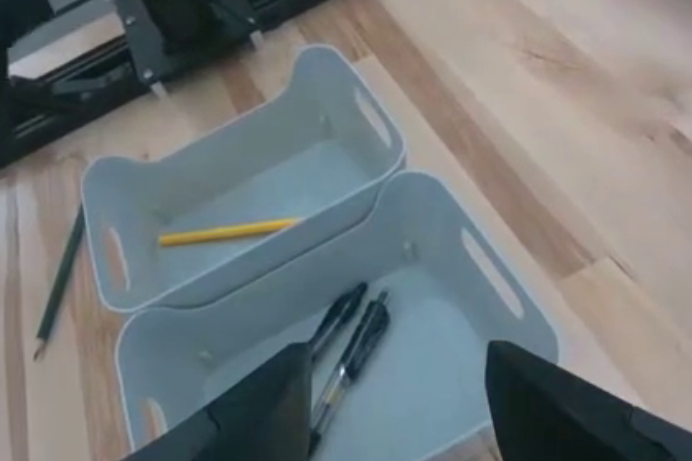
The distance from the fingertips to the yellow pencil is 0.31 m.
